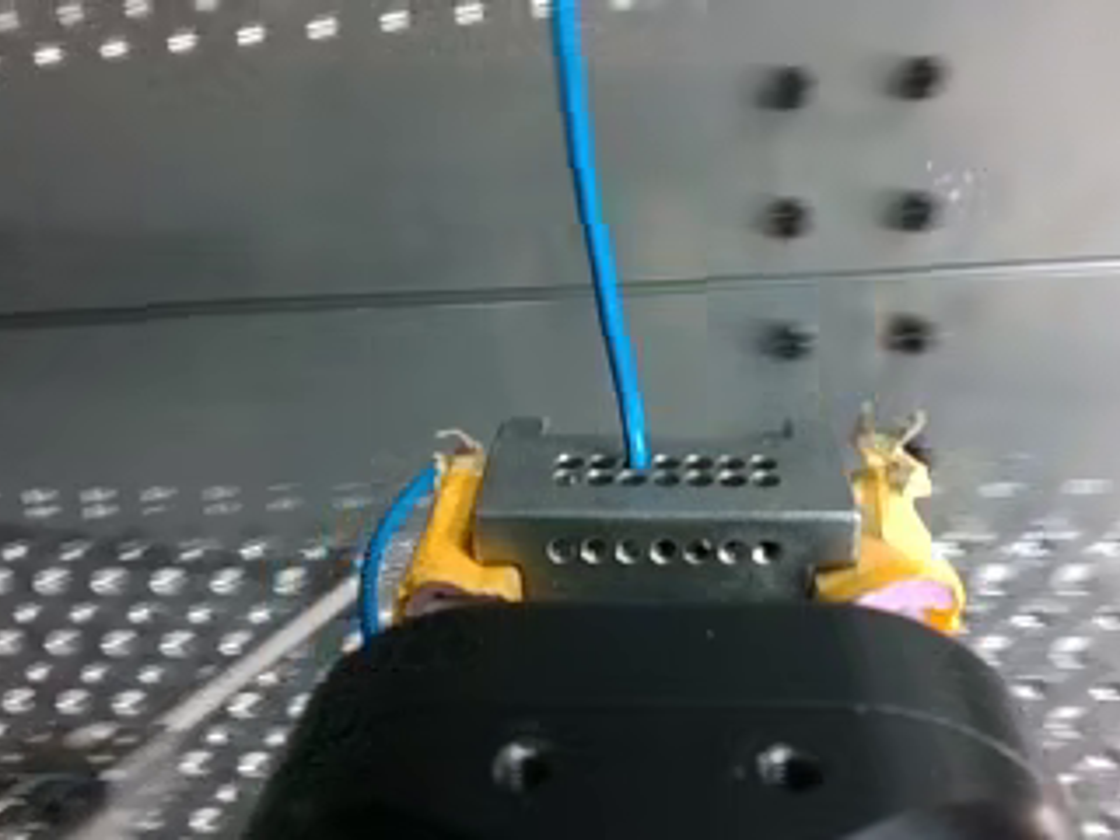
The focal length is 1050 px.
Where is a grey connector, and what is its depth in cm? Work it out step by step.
Position in the image: (659, 502)
Opposite edges: (477, 511), (855, 511)
Apparent size = 855 - 477 = 378 px
Actual size ≈ 4.3 cm
Distance from the camera = focal length × actual size / apparent size = 1050 × 4.3 / 378 = 11.9 cm
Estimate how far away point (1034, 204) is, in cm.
27.1
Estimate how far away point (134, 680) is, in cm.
35.3
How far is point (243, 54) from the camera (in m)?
0.299
